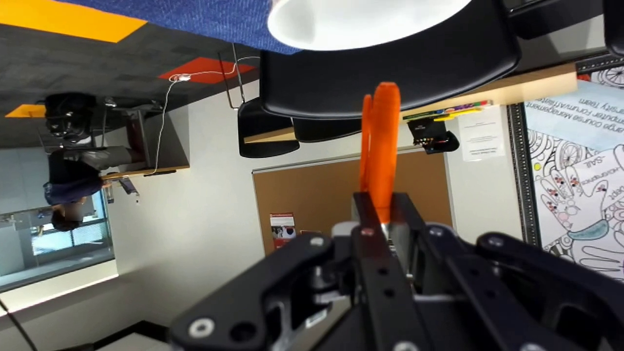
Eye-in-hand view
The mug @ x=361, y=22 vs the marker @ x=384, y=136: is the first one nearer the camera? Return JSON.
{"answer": false}
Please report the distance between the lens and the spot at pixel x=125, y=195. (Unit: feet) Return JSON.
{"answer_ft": 15.5}
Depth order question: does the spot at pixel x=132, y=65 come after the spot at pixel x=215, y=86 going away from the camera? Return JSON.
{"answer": false}
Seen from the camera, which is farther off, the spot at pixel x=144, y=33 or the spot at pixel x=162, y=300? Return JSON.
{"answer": "spot at pixel x=162, y=300"}
